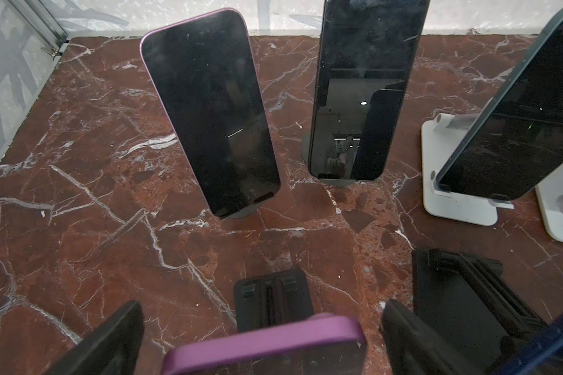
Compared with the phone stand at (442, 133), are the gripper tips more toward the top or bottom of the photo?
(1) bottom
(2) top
1
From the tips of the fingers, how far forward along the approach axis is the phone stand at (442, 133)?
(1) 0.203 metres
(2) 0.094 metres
1
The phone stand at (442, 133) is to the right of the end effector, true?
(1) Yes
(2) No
1
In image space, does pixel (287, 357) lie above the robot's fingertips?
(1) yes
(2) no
2
